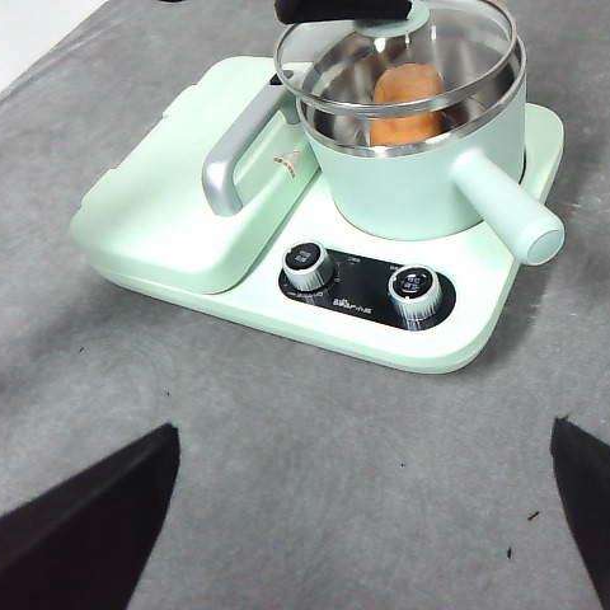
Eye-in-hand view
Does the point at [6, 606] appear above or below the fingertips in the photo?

Below.

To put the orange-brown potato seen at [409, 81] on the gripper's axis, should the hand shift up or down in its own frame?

Up.

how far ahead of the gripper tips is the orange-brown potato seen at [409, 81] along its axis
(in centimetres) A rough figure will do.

Roughly 30 centimeters.

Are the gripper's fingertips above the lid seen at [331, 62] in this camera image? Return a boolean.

False.

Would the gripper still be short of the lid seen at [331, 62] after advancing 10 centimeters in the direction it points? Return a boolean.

True

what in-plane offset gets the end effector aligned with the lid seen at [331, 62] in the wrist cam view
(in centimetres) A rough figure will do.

Left 2 centimeters, up 8 centimeters.

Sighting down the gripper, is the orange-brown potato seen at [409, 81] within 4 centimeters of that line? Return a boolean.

False

